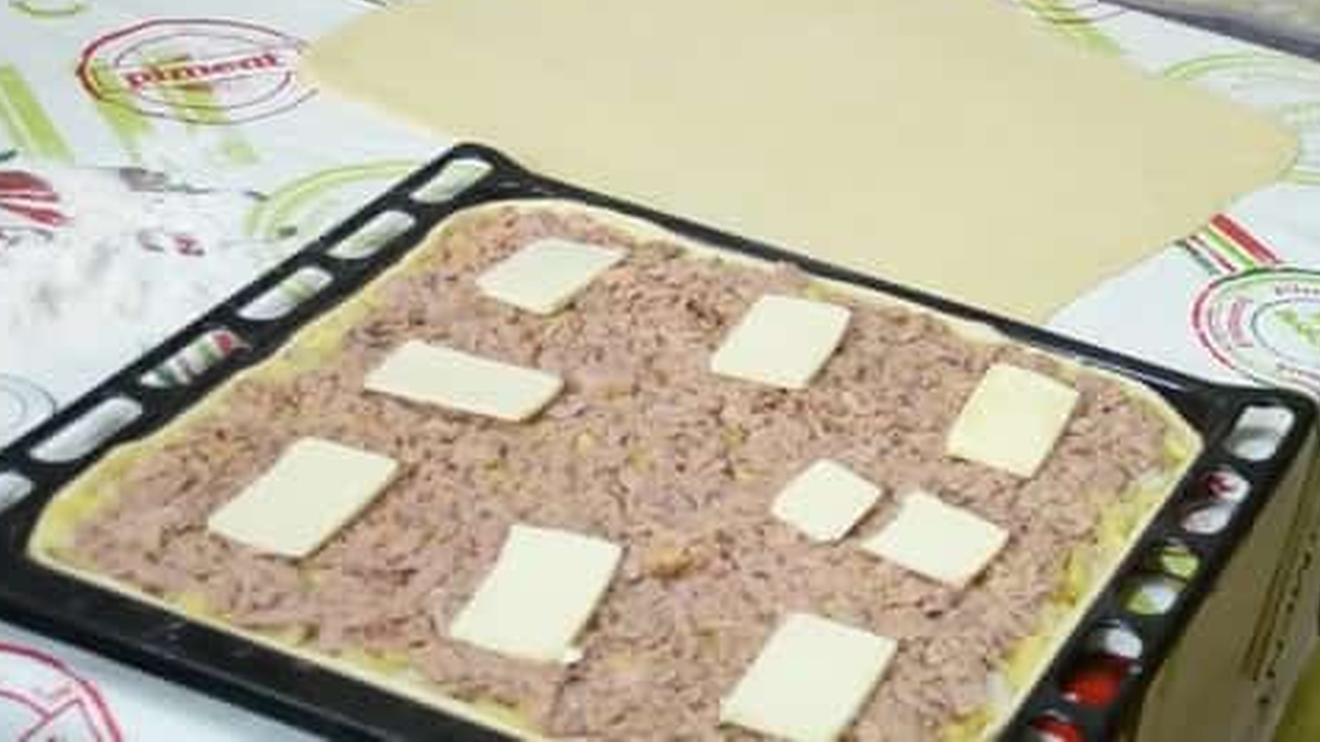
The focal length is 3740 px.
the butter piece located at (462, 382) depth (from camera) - 1.28 m
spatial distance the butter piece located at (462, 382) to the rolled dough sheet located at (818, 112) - 0.27 m
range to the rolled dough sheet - 1.51 m
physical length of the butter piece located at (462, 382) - 0.06 m
